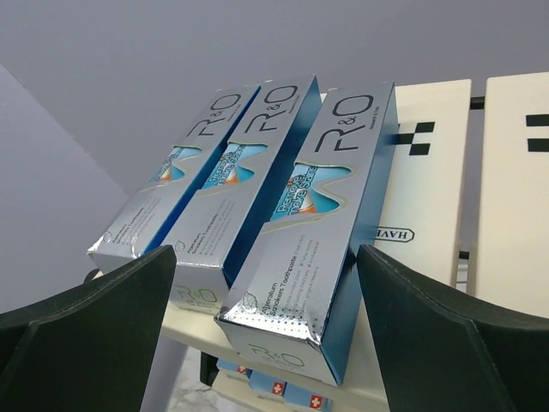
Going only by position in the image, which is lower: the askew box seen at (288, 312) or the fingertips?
The askew box seen at (288, 312)
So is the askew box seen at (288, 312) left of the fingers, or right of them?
Right
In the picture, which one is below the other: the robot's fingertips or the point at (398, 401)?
The point at (398, 401)
